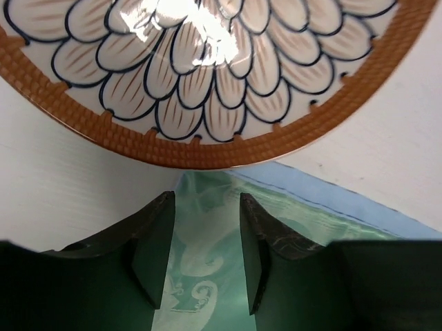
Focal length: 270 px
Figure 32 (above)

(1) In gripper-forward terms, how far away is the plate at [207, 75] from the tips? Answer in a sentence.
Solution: To be level with the plate at [207, 75], the gripper must still advance 44 mm.
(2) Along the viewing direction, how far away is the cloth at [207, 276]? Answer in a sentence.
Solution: In camera coordinates, the cloth at [207, 276] has a depth of 202 mm.
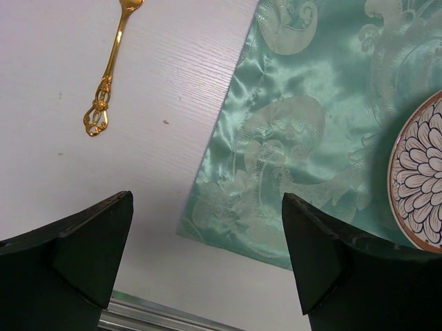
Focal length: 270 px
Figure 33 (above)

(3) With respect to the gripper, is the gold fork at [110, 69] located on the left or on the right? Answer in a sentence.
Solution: In this image, the gold fork at [110, 69] sits on the gripper's left.
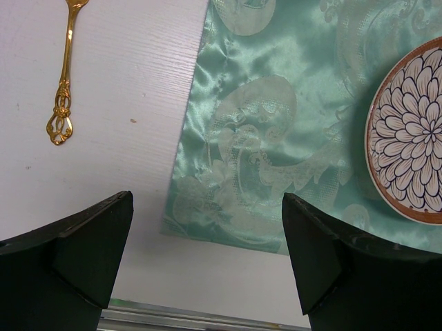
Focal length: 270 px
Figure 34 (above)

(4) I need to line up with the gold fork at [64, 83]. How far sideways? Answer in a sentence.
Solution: The side offset from the fingertips to the gold fork at [64, 83] works out to 150 mm to the left.
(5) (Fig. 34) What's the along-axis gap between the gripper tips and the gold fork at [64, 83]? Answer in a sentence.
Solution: Measured along the approach axis, the fingertips are short of the gold fork at [64, 83] by 157 mm.
